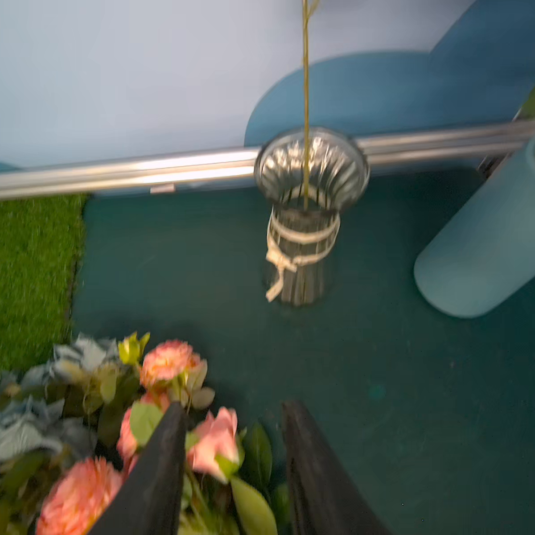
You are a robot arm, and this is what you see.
Prompt: sideways move needed to align with the light-blue vase?
Response: 9.6 in right

Prompt: tcp to the pink flower at pixel x=216, y=431 along the approach axis, how far
Response: about 5.8 in

Prompt: The pink flower at pixel x=216, y=431 is to the right of the end effector, true? True or false?
Response: false

Prompt: vertical offset, wrist-cam image, gripper line to the pink flower at pixel x=216, y=431
Response: 8.5 in down

Prompt: Which direction, left or right, aligns the end effector with the pink rosebud at pixel x=171, y=359?
Response: left

